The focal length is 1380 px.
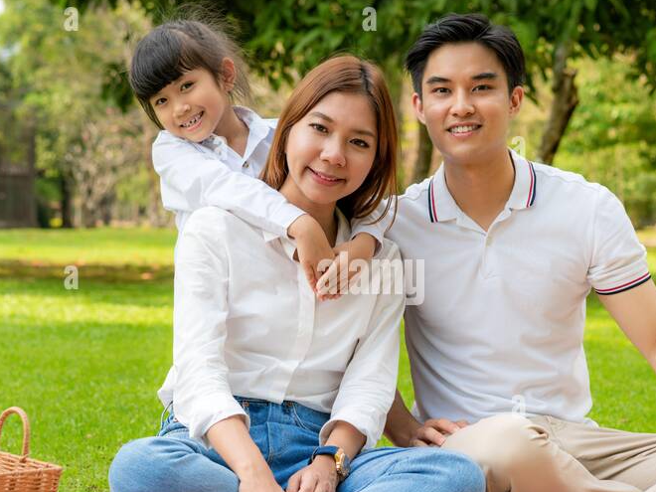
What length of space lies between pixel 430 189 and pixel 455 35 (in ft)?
1.77

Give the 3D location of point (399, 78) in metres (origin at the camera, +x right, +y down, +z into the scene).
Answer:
(0.68, -1.59, 13.22)

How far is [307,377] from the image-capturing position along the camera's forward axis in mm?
4031

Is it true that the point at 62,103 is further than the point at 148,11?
Yes

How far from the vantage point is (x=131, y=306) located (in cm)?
1241

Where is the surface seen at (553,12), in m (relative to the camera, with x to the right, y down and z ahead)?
(1.67, -1.73, 10.34)

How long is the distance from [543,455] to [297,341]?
782 mm

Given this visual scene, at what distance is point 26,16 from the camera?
42.0 metres

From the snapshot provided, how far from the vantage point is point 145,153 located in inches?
1612

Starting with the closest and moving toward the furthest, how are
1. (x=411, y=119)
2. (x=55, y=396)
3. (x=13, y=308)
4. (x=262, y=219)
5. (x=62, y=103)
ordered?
1. (x=262, y=219)
2. (x=55, y=396)
3. (x=13, y=308)
4. (x=411, y=119)
5. (x=62, y=103)

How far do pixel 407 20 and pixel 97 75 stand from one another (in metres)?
28.0

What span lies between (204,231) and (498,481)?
1111 mm

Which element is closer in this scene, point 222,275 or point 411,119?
point 222,275

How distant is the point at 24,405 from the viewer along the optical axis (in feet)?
23.6

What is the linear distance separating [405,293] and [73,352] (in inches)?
215

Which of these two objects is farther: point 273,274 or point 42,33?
point 42,33

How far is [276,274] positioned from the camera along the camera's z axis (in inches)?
159

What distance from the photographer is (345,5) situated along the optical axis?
37.1ft

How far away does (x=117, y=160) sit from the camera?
135 feet

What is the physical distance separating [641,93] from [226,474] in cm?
2290

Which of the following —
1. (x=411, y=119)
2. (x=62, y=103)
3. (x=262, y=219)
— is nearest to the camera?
(x=262, y=219)

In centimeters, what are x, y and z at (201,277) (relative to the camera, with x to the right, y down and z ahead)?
(-36, 9, 393)

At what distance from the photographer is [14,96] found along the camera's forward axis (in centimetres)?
4556
